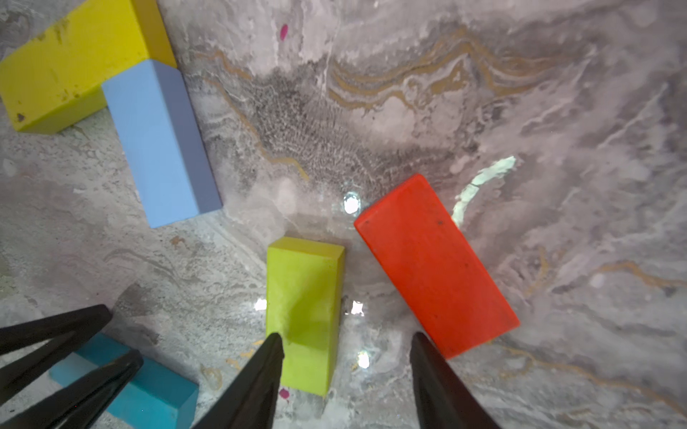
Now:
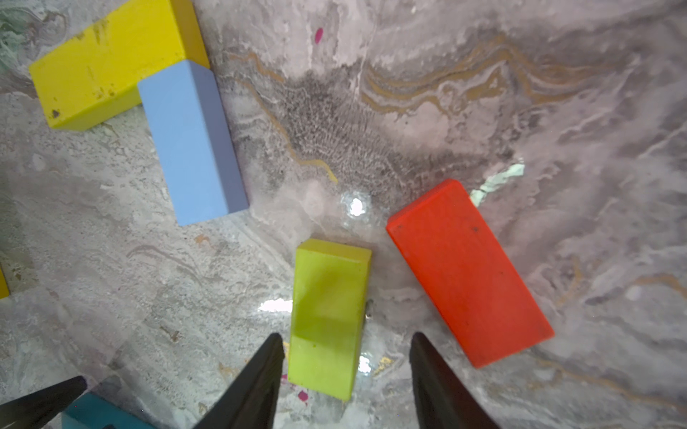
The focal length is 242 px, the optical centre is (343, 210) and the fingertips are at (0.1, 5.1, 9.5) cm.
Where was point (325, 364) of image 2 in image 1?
[301, 361]
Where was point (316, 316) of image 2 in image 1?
[291, 314]
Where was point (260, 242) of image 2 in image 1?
[235, 242]
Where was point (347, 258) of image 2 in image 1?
[319, 255]
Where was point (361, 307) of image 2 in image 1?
[334, 304]
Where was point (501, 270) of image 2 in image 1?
[466, 263]
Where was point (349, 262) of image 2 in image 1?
[321, 259]
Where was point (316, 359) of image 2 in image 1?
[293, 356]
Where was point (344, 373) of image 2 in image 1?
[320, 369]
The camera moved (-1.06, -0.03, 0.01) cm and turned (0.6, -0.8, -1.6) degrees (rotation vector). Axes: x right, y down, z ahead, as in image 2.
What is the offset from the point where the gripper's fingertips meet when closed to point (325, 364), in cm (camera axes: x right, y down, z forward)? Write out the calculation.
Match in image 1: (301, 361)
Lens distortion: small
Corrected for the turn = (301, 361) rotated by (-0.6, 0.8, 1.6) degrees = (300, 363)
Disparity in x = 300 - 325 = -25 px
Pixels from centre = 300 - 343 = -43 px
Depth = (focal length · move right - pixels from centre · move ahead) / disparity = (242 · (-1.06) - (-43) · 0.01) / (-25) = (-256.52 - (-0.43)) / (-25) = -256.09 / (-25) = 10.2 cm
Right of the camera ≈ -0.8 cm
Down from the camera ≈ 6.0 cm
Offset = (right, down, depth) - fingertips = (-0.8, 6.0, 10.2) - (0.1, 5.1, 9.5) = (-0.9, 0.9, 0.7) cm
Between the fingers? maybe
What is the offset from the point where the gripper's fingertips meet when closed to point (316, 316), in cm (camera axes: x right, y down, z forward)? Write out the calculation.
Match in image 1: (291, 314)
Lens distortion: small
Corrected for the turn = (291, 314) rotated by (-0.6, 0.8, 1.6) degrees = (291, 315)
Disparity in x = 291 - 316 = -25 px
Pixels from centre = 291 - 343 = -52 px
Depth = (focal length · move right - pixels from centre · move ahead) / disparity = (242 · (-1.06) - (-52) · 0.01) / (-25) = (-256.52 - (-0.52)) / (-25) = -256 / (-25) = 10.2 cm
Right of the camera ≈ -1.1 cm
Down from the camera ≈ 4.2 cm
Offset = (right, down, depth) - fingertips = (-1.1, 4.2, 10.2) - (0.1, 5.1, 9.5) = (-1.2, -0.9, 0.7) cm
Between the fingers? maybe
